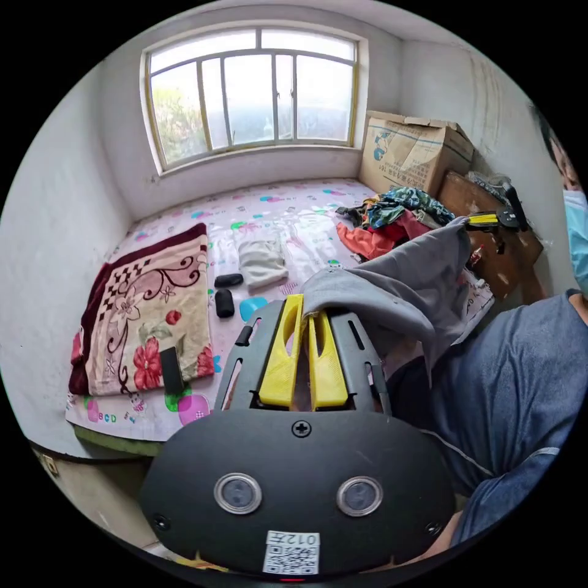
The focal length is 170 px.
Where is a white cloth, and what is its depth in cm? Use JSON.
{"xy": [262, 262], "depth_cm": 91.0}
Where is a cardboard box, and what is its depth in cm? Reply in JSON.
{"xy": [384, 166], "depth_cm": 146.8}
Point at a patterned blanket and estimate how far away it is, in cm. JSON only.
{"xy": [154, 299], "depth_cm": 78.2}
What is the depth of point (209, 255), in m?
1.05
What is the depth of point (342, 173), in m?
2.00
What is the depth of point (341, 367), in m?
0.07
